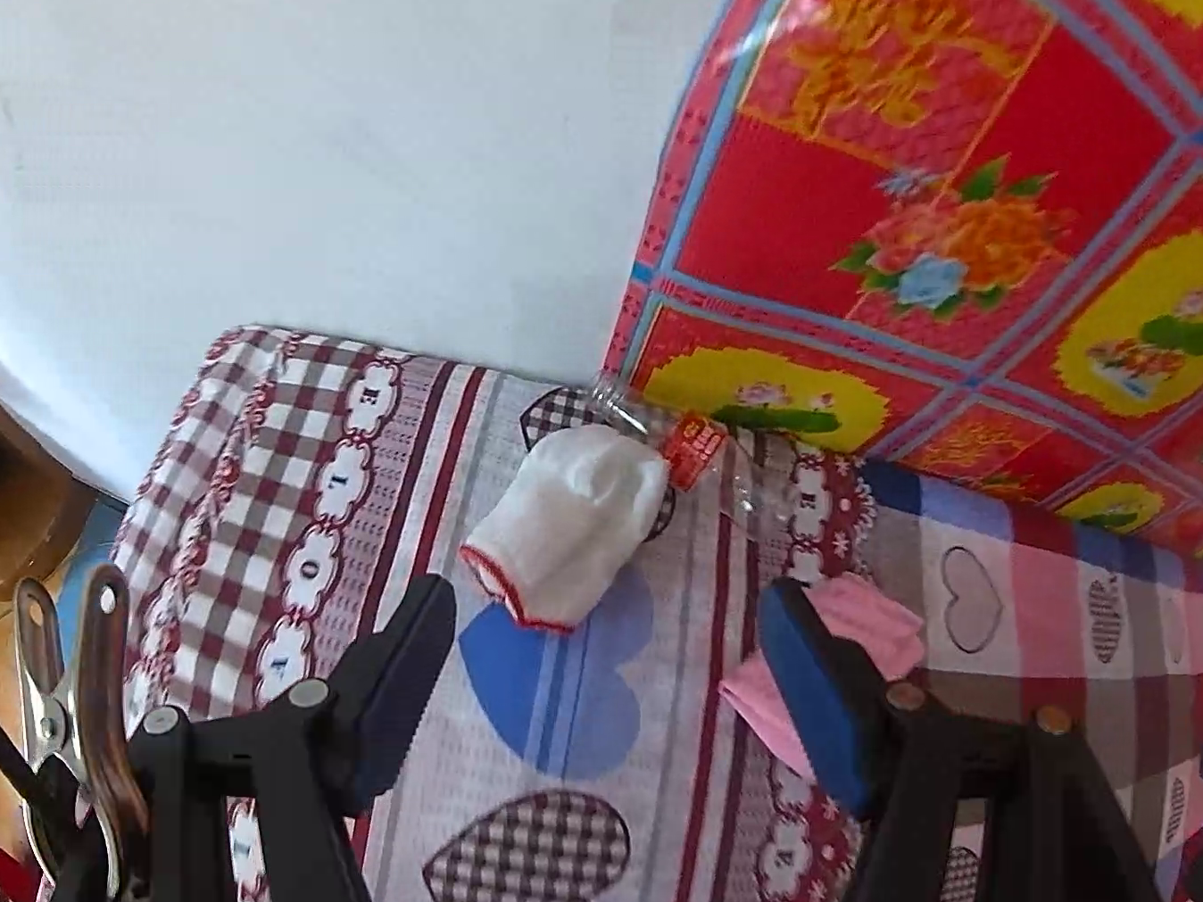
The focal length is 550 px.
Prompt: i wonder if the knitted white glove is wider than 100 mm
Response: no

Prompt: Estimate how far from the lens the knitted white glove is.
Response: 181 mm

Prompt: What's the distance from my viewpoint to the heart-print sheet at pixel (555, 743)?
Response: 163 mm

